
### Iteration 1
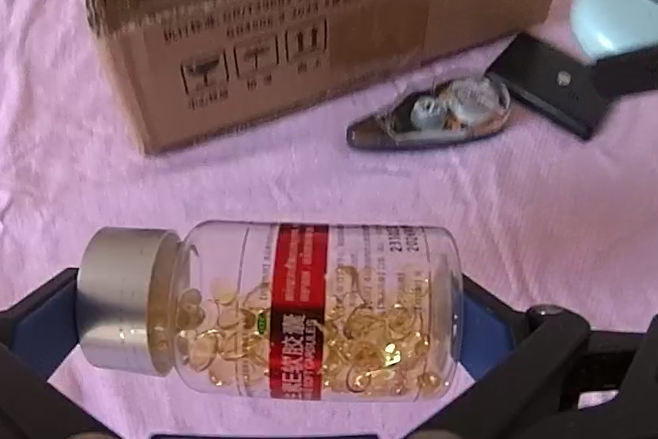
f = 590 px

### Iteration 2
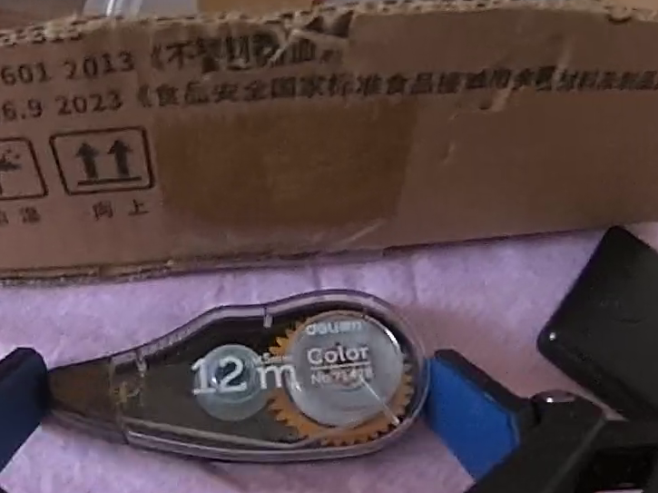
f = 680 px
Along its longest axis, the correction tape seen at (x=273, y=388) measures 80 mm.
